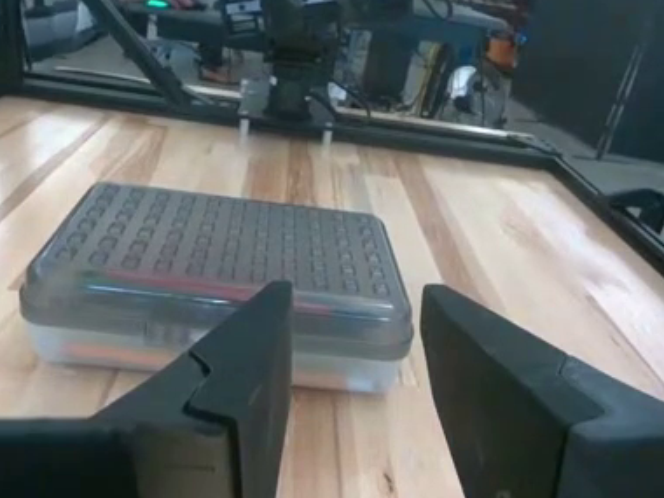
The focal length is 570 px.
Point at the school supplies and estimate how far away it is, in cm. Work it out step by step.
Pixel: (156, 294)
Edge pixels: (28, 266), (408, 305)
Size in pixels = √((408 - 28)² + (305 - 266)²) = 382 px
Real size ≈ 20.0 cm
Depth = focal length · real size / size in pixels = 570 · 20.0 / 382 = 29.8 cm
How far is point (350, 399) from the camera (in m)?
0.325
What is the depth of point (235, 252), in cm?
32.8
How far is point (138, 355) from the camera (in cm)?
30.0
